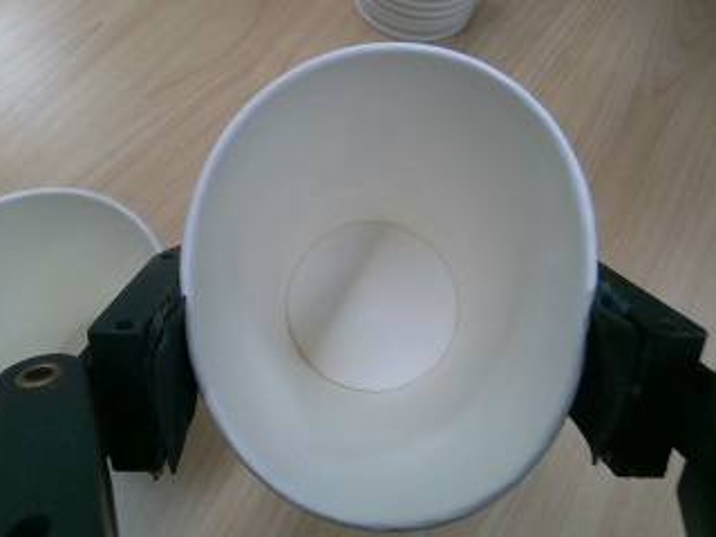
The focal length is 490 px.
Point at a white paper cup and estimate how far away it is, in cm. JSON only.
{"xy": [392, 260], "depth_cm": 13.8}
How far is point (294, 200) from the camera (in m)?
0.11
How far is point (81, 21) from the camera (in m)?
0.27
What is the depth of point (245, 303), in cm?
10.4
